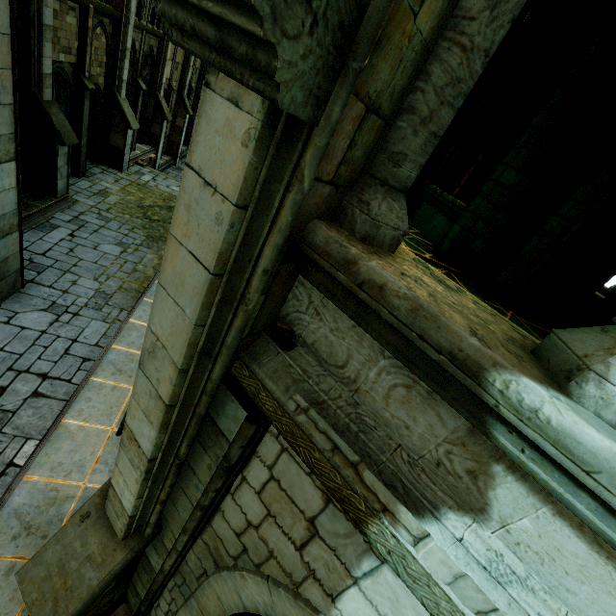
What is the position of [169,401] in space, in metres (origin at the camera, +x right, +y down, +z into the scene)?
(-0.86, 0.59, 1.92)

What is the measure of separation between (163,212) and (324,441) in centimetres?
1642

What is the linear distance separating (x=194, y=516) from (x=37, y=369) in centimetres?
698

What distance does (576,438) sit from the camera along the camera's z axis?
41.2 inches

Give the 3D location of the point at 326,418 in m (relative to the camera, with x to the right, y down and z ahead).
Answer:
(0.11, 0.63, 1.75)

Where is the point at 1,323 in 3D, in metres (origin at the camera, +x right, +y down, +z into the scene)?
(-7.50, 0.39, 7.54)

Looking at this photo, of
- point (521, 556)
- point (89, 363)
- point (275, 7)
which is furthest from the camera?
point (89, 363)

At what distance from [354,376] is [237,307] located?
0.75 m

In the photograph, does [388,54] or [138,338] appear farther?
[138,338]

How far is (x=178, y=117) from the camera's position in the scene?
25828mm

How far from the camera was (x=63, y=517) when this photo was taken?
514cm

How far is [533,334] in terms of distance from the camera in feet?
13.5

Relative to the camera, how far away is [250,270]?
4.74 ft

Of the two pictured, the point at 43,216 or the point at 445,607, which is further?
the point at 43,216

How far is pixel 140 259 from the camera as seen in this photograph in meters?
11.8

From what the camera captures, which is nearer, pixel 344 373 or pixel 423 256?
pixel 344 373

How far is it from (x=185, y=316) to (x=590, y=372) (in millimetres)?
1774

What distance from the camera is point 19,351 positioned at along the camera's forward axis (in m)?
7.20

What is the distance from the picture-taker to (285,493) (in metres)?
1.95

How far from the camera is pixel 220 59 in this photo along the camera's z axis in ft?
3.39

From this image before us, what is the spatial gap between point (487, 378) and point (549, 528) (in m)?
0.73

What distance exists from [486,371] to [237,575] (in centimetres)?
259

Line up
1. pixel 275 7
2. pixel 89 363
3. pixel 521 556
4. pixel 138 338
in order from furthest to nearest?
pixel 138 338 > pixel 89 363 > pixel 521 556 > pixel 275 7
